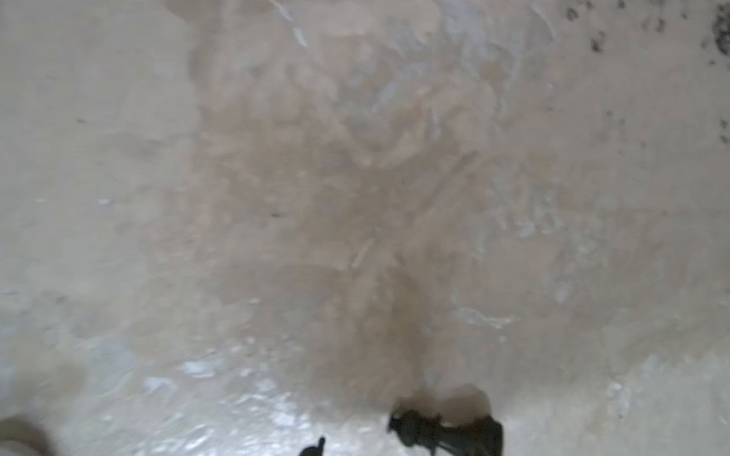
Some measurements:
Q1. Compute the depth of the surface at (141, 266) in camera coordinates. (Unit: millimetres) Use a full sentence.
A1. In this image, the depth of the surface at (141, 266) is roughly 129 millimeters.

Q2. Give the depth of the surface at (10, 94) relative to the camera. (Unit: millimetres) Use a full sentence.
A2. The surface at (10, 94) has a depth from the camera of 128 millimeters.

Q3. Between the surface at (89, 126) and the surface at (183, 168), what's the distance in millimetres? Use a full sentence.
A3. The segment joining the surface at (89, 126) and the surface at (183, 168) has a length of 29 millimeters.

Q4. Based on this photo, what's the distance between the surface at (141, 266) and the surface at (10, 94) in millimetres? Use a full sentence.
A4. The Euclidean distance from the surface at (141, 266) to the surface at (10, 94) measures 59 millimeters.

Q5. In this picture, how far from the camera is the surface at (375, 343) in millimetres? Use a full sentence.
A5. The surface at (375, 343) appears at a camera distance of 129 millimeters.

